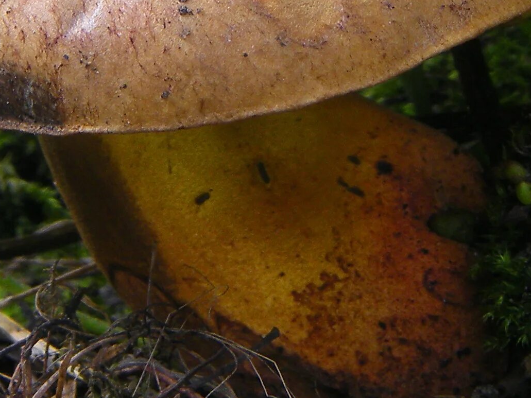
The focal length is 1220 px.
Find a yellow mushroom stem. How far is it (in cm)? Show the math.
Location: (295, 241)
Edge pixels: (48, 158), (473, 297)
Apparent size = sqrt((473 - 48)**2 + (297 - 158)**2) = 447 px
True size ~ 5.4 cm
Depth = focal length * true size / apparent size = 1220 * 5.4 / 447 = 14.7 cm
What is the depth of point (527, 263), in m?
0.144
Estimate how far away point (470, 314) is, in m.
0.148
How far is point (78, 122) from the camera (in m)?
0.122
